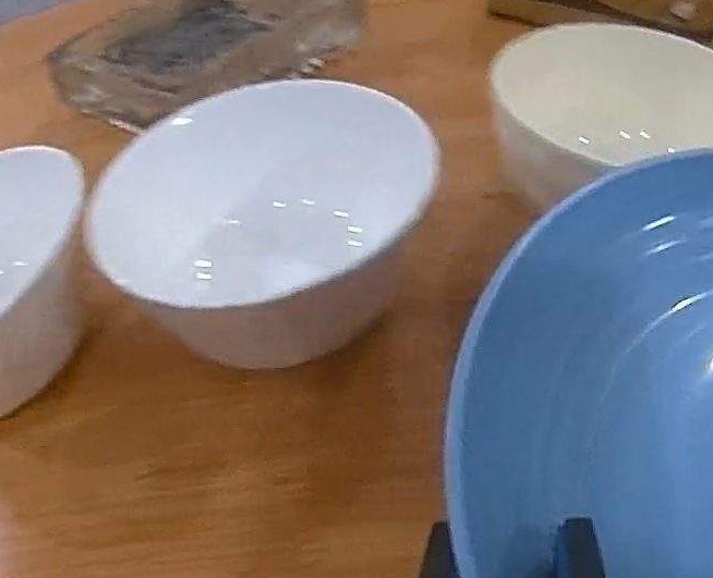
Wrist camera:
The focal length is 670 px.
is the table at 27,502 further away than 12 centimetres from cam
a: No
b: Yes
Answer: b
depth from camera for the cream bowl at 627,110
a: 72.6 centimetres
b: 28.1 centimetres
c: 45.2 centimetres
Answer: b
How far do you reckon the cream bowl at 627,110 is from the table at 27,502?
a: 56.8 centimetres
b: 29.6 centimetres
Answer: b
If you measured straight from the point at 260,298 to the point at 300,388 with a ruler, what would you get?
a: 1.3 centimetres
b: 0.6 centimetres
c: 2.9 centimetres
d: 6.3 centimetres
Answer: d
